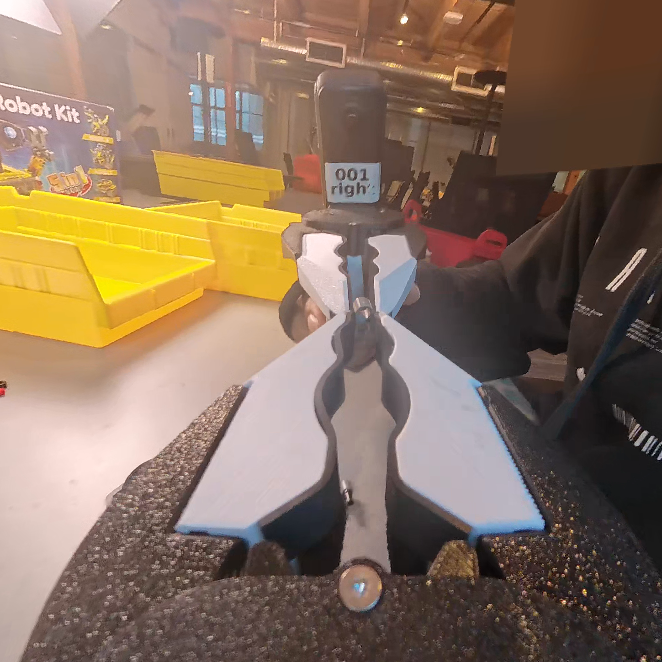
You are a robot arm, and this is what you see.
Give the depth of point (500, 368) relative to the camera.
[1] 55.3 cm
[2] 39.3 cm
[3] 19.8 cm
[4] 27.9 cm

[2]

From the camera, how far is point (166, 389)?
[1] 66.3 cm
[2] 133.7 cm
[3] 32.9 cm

[3]

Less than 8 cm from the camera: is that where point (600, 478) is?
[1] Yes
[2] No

[2]

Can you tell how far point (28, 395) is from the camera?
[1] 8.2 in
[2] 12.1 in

[2]

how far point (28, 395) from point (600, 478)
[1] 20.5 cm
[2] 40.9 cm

[2]

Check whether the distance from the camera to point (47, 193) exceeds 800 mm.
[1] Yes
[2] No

[2]

